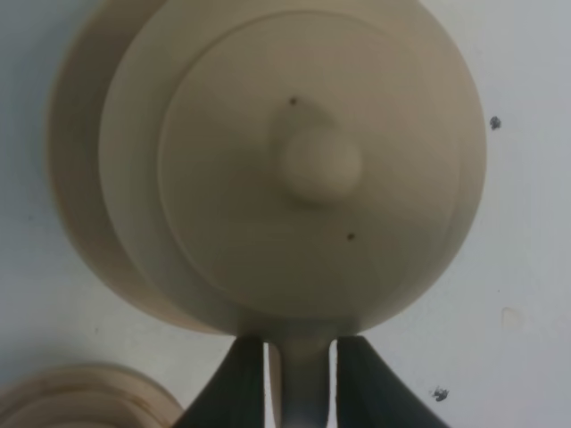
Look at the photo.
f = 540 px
Estimate the real-world distance between point x=155, y=84 and point x=384, y=88. Report lengths in mm. Roughly is fine. Use a full sentence. Answer: The actual distance between point x=155, y=84 and point x=384, y=88 is close to 46 mm.
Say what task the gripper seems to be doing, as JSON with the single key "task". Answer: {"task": "holding or moving a round beige object with a knob"}
What's the depth to point x=120, y=109 (mm)? Roughly is fine. Use a full sentence. Answer: The depth of point x=120, y=109 is 112 mm.
i need the depth for the spot at x=318, y=161
Report lengths in mm. Roughly is fine. Use a full sentence. Answer: The range from the camera to the spot at x=318, y=161 is 109 mm.
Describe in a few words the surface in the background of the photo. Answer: a pale surface with dark specks
Length of the straight line joining point x=128, y=282 and the spot at x=318, y=161 (mm)? Roughly is fine. Use a full sentence. Answer: A straight line from point x=128, y=282 to the spot at x=318, y=161 would be 85 mm long.
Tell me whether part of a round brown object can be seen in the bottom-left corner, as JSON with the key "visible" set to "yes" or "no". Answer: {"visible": "yes"}
